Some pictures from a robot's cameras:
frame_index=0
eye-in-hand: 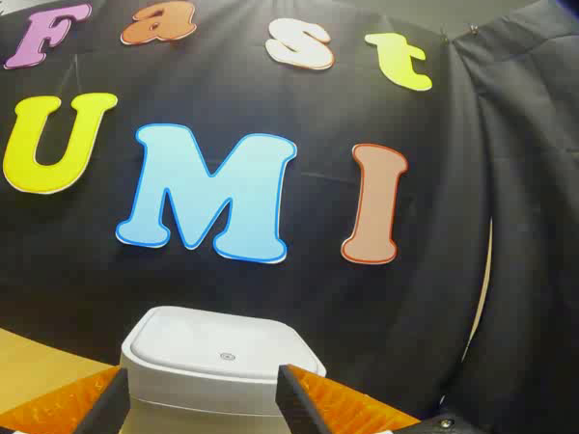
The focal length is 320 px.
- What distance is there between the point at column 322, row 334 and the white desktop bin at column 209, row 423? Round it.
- 49 cm
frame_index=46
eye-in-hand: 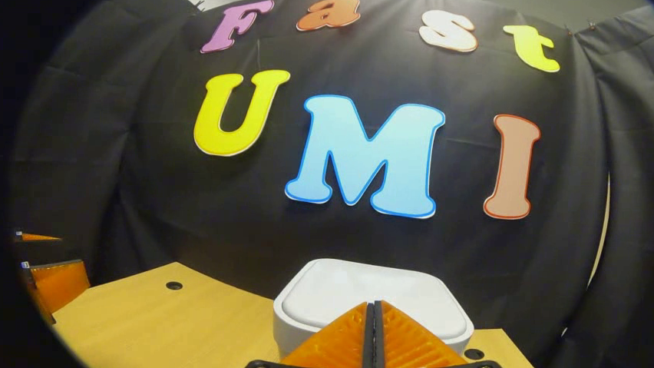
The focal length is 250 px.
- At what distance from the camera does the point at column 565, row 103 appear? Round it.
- 43 cm
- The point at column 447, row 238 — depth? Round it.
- 52 cm
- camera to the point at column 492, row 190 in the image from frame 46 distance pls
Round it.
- 49 cm
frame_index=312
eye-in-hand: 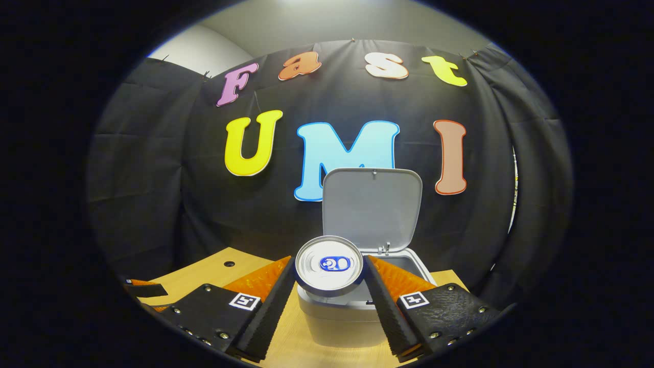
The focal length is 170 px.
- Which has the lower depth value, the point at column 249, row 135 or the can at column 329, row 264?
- The can at column 329, row 264
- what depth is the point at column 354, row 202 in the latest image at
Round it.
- 31 cm
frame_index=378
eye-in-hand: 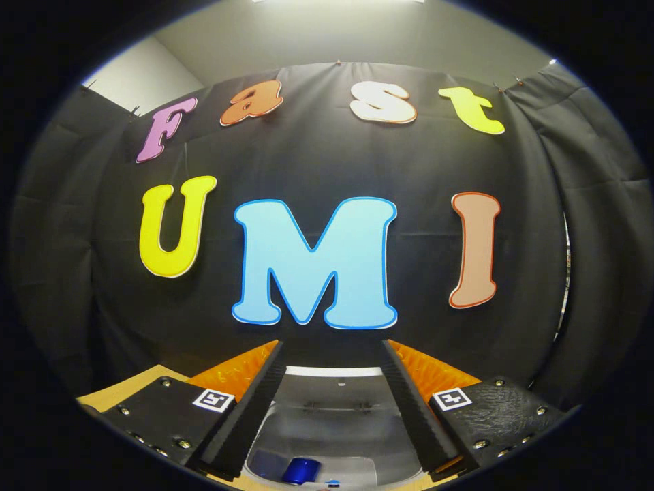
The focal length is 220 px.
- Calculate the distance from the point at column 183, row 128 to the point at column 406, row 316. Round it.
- 95 cm
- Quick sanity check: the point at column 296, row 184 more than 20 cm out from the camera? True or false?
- True
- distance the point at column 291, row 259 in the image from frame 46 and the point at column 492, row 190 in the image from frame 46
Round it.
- 54 cm
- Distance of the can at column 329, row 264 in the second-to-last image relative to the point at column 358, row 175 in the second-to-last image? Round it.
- 20 cm
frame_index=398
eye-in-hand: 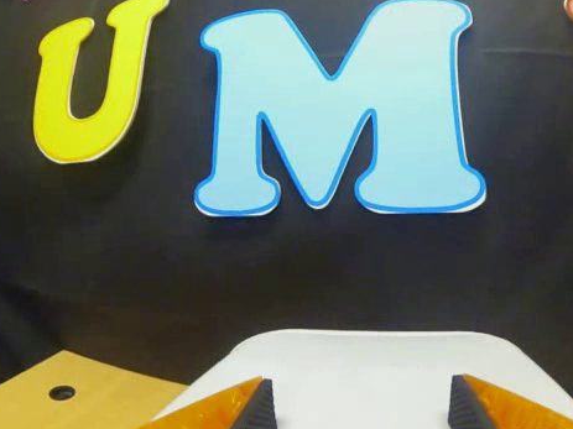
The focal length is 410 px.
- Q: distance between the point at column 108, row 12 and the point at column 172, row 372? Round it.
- 71 cm
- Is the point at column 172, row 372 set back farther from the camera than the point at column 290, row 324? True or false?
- True
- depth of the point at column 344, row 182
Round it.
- 44 cm
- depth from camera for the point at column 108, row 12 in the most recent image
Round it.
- 56 cm
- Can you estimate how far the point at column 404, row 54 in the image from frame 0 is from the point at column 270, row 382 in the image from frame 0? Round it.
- 101 cm
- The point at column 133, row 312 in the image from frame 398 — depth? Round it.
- 60 cm
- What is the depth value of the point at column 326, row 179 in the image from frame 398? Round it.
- 45 cm
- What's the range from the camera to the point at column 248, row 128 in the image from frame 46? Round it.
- 64 cm
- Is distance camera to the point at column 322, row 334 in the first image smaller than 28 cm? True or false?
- False
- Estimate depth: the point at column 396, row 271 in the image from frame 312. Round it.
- 10 cm
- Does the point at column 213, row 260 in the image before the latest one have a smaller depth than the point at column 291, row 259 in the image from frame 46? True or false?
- True
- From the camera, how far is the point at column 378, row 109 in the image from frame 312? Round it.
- 49 cm
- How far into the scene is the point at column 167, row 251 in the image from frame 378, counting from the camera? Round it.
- 47 cm
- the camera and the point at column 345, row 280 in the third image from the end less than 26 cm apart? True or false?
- True
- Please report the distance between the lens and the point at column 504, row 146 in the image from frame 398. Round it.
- 40 cm
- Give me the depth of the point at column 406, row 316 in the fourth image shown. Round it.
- 42 cm
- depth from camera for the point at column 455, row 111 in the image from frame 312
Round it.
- 42 cm
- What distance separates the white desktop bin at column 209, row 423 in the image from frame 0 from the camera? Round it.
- 20 cm
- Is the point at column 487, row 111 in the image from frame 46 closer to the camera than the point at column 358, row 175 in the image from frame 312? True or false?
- False
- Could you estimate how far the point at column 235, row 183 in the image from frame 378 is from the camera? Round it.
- 48 cm
